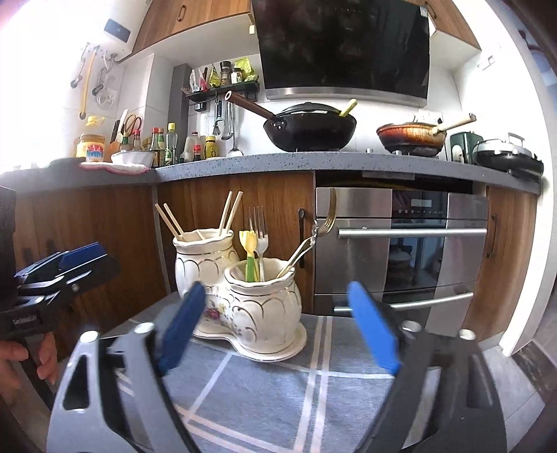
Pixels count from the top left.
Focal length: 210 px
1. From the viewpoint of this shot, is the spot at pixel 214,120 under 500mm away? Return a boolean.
false
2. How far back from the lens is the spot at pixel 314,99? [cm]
98.0cm
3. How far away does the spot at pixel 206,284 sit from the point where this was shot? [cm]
23.9cm
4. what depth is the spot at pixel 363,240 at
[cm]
51.9cm
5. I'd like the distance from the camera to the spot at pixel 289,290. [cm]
22.8cm
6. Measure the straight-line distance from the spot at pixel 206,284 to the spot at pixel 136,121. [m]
1.021m
